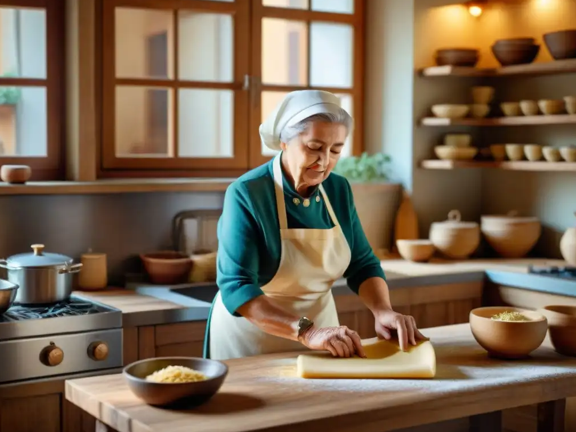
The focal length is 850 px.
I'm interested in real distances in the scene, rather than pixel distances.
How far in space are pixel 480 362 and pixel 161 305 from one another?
1449 millimetres

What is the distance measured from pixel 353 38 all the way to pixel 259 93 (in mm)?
755

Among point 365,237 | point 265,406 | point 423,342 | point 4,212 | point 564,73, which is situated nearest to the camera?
point 265,406

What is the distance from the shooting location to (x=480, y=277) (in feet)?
13.7

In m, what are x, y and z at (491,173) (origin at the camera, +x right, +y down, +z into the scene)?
(1.17, -0.24, 4.91)

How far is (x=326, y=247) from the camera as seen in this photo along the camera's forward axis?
2.61 meters

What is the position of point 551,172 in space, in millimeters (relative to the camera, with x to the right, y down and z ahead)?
(1418, -233, 4571)

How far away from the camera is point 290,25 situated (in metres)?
4.64

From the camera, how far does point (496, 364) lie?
7.32 ft

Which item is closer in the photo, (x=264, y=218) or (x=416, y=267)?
(x=264, y=218)

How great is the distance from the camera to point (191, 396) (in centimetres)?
183

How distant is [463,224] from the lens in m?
4.50

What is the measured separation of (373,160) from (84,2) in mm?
1756

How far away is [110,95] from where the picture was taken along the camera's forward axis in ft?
13.4

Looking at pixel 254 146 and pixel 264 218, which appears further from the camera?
pixel 254 146

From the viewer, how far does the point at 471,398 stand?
6.50ft

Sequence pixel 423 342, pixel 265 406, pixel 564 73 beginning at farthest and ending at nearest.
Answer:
1. pixel 564 73
2. pixel 423 342
3. pixel 265 406

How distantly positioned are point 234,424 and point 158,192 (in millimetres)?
2394

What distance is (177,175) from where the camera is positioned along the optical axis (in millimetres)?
4293

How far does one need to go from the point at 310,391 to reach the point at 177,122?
2.53 metres

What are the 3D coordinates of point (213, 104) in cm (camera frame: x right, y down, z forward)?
(-38, -58, 440)

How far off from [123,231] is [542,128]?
2.31 meters
